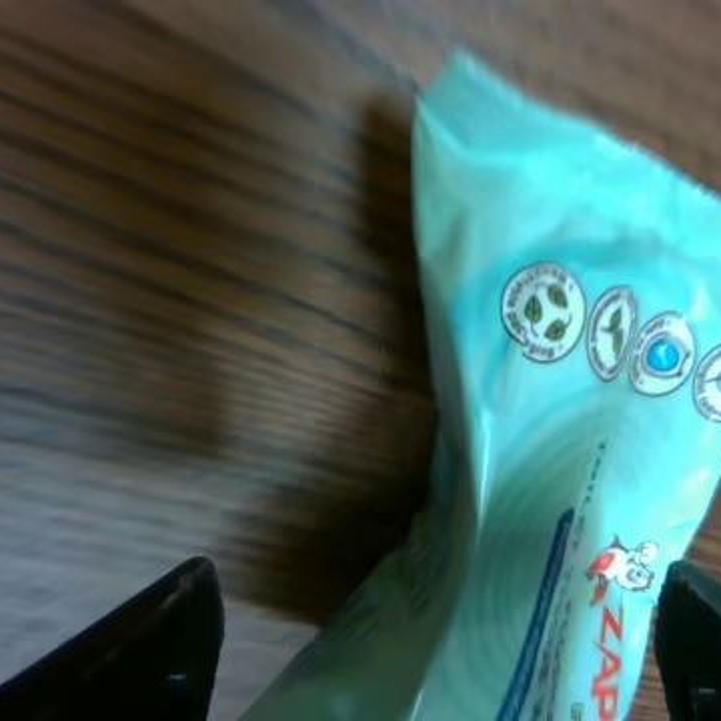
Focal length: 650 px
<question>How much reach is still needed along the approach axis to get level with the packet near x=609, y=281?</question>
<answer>2.4cm</answer>
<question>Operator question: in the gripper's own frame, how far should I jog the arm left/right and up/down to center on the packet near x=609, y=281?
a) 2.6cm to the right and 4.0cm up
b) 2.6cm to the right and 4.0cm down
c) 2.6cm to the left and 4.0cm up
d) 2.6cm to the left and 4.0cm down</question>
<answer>a</answer>
